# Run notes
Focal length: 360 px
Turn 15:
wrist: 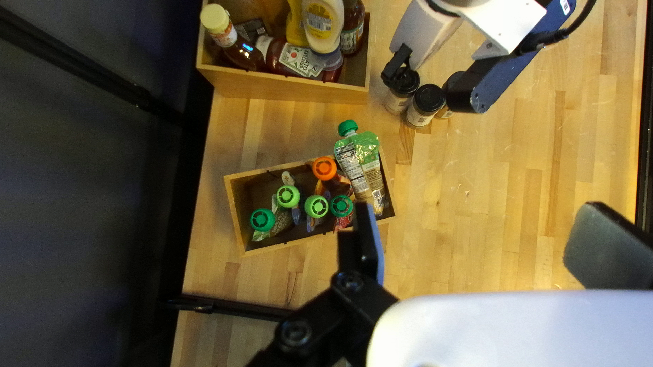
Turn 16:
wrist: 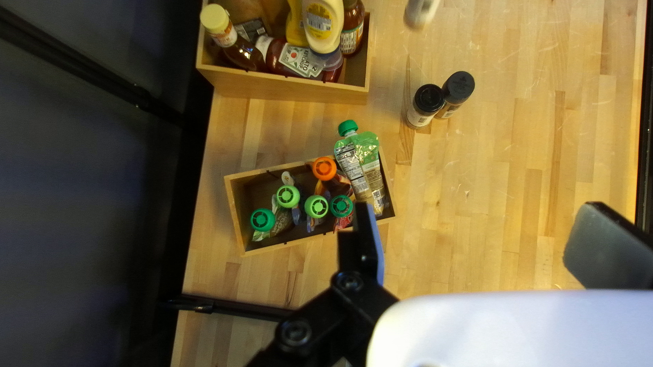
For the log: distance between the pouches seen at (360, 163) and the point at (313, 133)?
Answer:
Approximately 5.0 inches.
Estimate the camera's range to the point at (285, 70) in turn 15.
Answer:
I'd say 24.2 inches.
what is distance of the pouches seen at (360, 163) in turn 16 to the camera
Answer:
22.8 inches or so.
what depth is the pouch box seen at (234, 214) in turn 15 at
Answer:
22.6 inches.
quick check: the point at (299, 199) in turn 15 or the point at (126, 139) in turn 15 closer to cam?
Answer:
Closer: the point at (299, 199) in turn 15
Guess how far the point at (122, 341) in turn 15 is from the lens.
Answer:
About 30.2 inches from the camera.
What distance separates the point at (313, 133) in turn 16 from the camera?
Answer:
The camera is 25.9 inches from the point at (313, 133) in turn 16.
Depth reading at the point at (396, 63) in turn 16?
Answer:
Somewhere near 26.0 inches.
